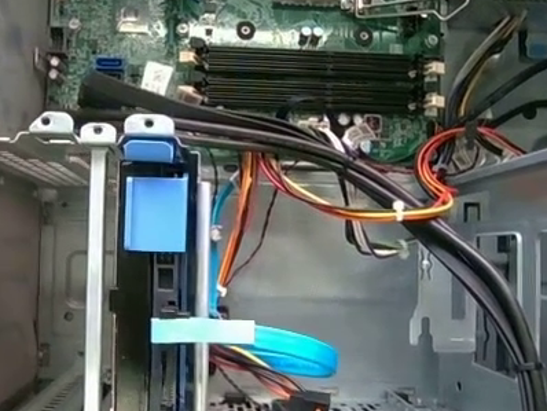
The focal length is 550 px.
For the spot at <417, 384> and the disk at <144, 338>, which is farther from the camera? the spot at <417, 384>
